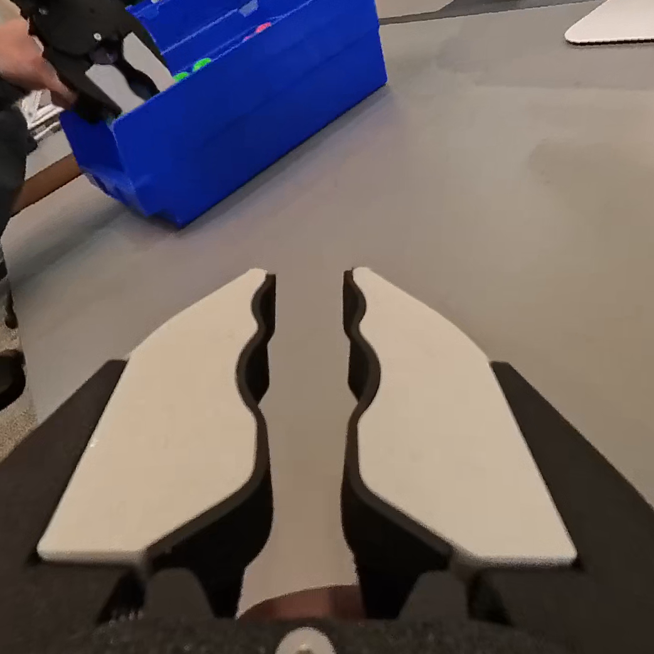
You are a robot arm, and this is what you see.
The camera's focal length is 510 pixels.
Quick one: depth of the point at x=100, y=568 in mm? Reply in plain English. Its depth is about 61 millimeters.
What's the length of the vector from the point at x=314, y=542 to the point at x=450, y=23 in mm? Reply in plain English. Around 602 millimeters.
Which is at a greater distance from the camera, the point at x=450, y=23 or the point at x=55, y=553? Reply in plain English. The point at x=450, y=23 is more distant.
quick check: the point at x=540, y=161 or the point at x=314, y=542 closer to cam? Reply in plain English. The closer one is the point at x=314, y=542.
Note to self: check how much farther the point at x=53, y=89 is from the camera than the point at x=635, y=373. Report lengths in mm. Reply in plain English. Roughly 245 millimeters.
Now find how far the point at x=53, y=89 is from the point at x=540, y=161. Report lengths in mm. Reply in plain English. I'd say 407 millimeters.
